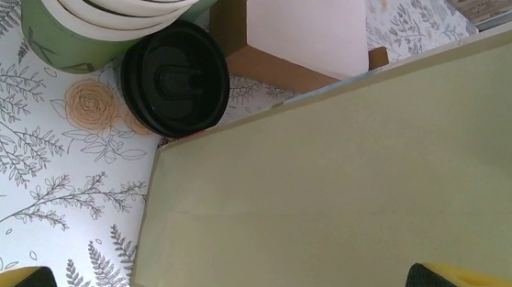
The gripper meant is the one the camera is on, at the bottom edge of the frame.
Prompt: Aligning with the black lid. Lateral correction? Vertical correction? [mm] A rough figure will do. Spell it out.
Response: Forty-two millimetres to the left and two millimetres up.

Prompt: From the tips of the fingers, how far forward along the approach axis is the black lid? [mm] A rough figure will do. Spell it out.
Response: Two hundred eighteen millimetres.

